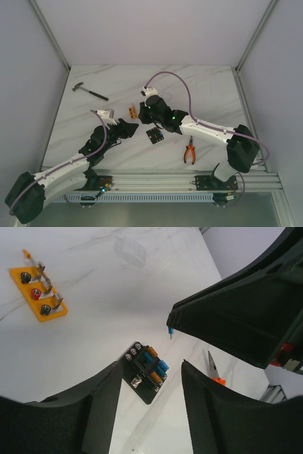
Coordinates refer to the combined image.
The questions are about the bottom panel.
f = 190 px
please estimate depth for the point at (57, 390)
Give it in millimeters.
Estimated at 224 millimeters.

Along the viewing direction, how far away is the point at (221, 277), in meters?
The point at (221, 277) sits about 0.766 meters away.

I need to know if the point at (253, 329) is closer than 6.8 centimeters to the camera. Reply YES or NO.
NO.

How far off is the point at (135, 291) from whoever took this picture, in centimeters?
37.5 centimeters or so.

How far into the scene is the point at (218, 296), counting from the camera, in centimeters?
Close to 12.8 centimeters.

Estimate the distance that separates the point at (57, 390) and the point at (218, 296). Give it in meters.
Estimated: 0.208 meters.

